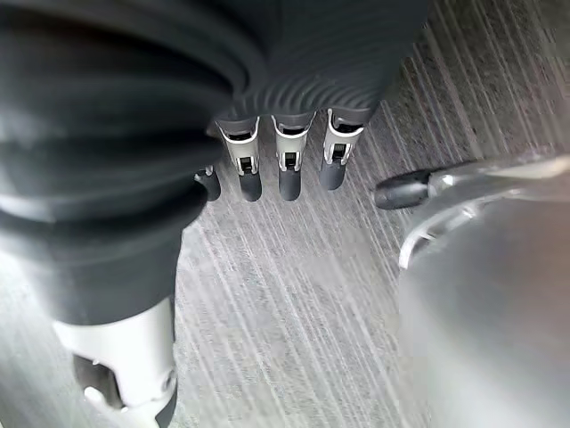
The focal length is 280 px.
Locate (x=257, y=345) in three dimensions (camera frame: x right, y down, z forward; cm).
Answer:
(-3.5, 31.0, 73.6)

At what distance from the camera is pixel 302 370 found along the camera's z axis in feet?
2.335

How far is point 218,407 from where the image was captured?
0.832m

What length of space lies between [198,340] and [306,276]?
1.271 ft

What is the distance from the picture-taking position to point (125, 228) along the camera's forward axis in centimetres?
4.9

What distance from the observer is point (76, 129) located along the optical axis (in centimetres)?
4.1

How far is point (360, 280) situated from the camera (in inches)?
24.23

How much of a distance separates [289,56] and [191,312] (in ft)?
2.662

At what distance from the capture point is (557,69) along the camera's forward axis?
44.5cm

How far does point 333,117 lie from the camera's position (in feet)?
0.391

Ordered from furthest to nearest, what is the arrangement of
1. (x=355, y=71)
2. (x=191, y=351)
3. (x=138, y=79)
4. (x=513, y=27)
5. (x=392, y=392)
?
(x=191, y=351), (x=392, y=392), (x=513, y=27), (x=355, y=71), (x=138, y=79)

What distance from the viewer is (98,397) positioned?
6.0 cm

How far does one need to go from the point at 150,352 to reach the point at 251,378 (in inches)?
31.61

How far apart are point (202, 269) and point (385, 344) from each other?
47.6 centimetres

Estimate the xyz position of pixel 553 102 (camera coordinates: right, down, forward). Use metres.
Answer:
(0.470, -0.209, 0.456)

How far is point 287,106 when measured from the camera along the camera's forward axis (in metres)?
0.087

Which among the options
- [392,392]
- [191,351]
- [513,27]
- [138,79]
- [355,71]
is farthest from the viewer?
[191,351]

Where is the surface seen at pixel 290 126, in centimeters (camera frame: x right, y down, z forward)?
(1.0, -5.3, 14.5)

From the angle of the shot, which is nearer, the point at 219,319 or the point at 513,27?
the point at 513,27

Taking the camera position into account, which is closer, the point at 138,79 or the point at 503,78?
the point at 138,79

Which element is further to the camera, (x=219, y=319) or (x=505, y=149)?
(x=219, y=319)

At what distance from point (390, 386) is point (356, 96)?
0.743m

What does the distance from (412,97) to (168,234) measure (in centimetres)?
59.1
